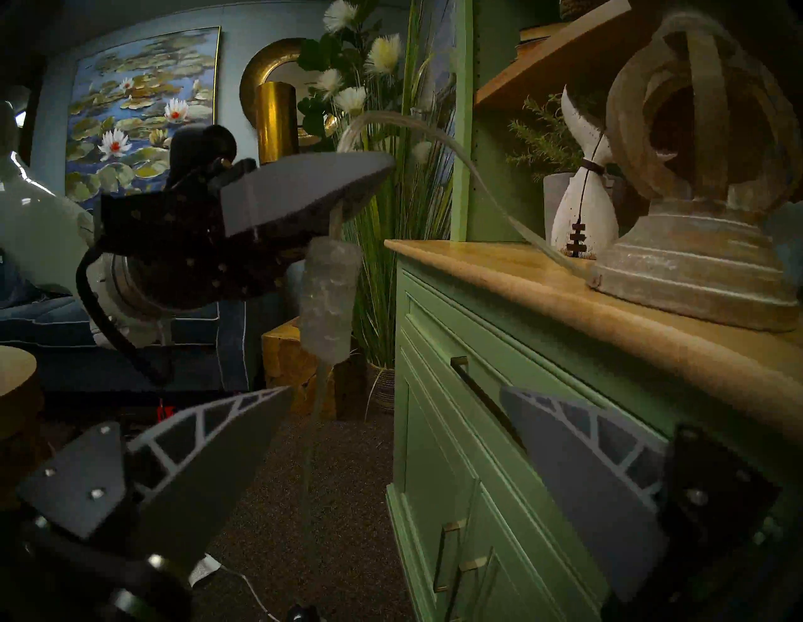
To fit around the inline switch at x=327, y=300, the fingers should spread 1.1 in.
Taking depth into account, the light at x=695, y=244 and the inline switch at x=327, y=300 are 7.3 in apart.
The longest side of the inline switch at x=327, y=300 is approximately 2.4 in.
